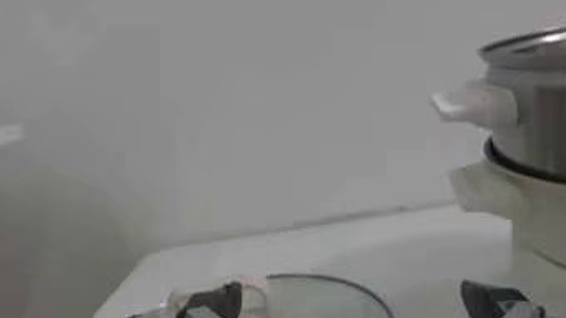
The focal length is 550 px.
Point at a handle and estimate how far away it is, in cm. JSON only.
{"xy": [480, 104], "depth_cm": 33.6}
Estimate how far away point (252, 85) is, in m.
0.714
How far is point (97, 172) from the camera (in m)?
0.752
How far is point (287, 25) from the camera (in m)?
0.692
